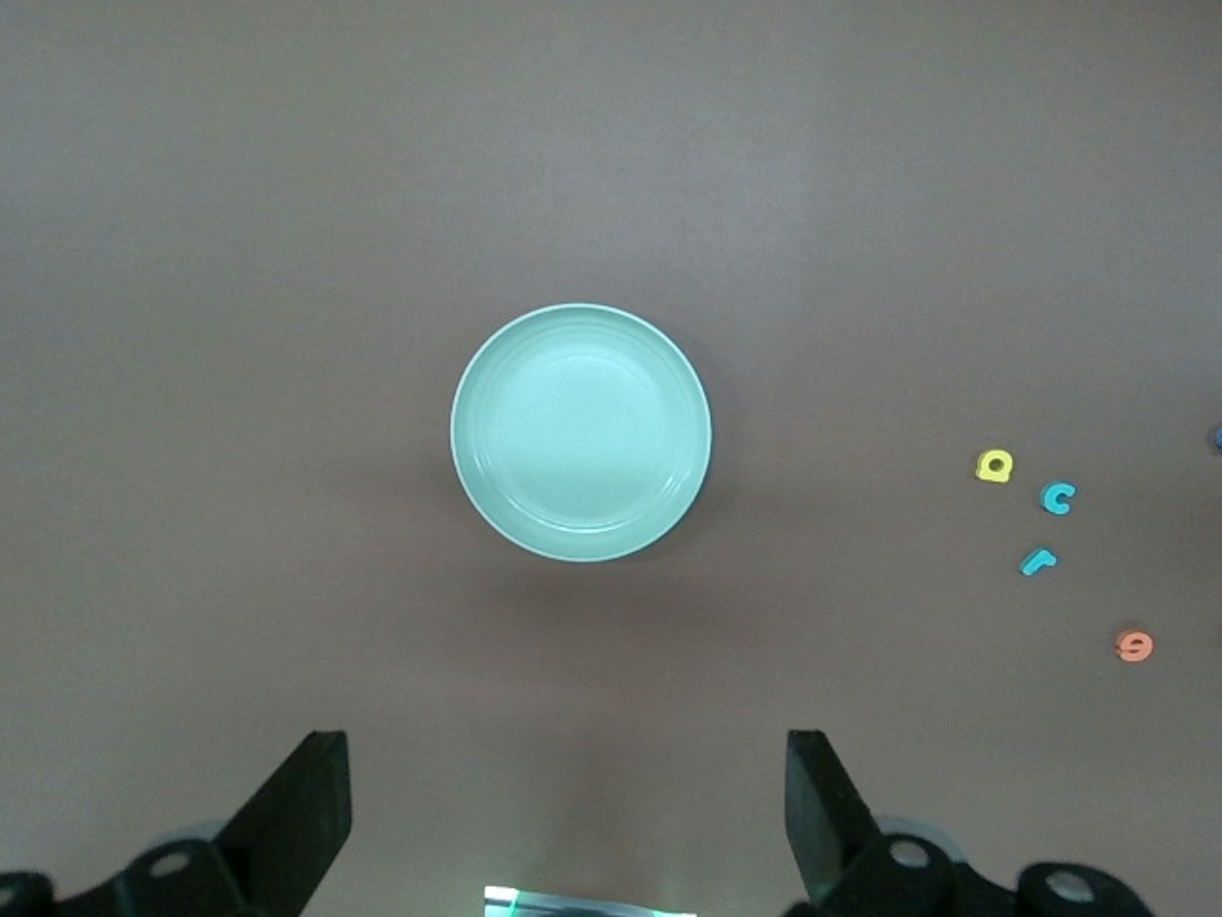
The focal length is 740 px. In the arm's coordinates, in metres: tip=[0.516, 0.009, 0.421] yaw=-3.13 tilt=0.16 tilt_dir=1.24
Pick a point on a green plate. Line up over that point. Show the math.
Green plate: at (579, 421)
Spot straight below the gripper: (632, 417)
Error right in the image ≈ -0.041 m
Error up in the image ≈ -0.003 m
Image right, in the arm's axes = (cos(yaw), sin(yaw)) = (cos(-3.13), sin(-3.13)) = (-1.000, -0.012)
Image up, in the arm's axes = (-sin(yaw), cos(yaw)) = (0.012, -1.000)
Move = error right × image right + error up × image up = -0.041 × (-1.000, -0.012) + (-0.003) × (0.012, -1.000) = (0.041, 0.003) m
New position = tip + move = (0.516, 0.009) + (0.041, 0.003) = (0.557, 0.012) m
Length of the move = √(0.041² + 0.003²) = 0.041 m
Already lined up (within 0.02 m)? 0.041 ≥ 0.02, so no
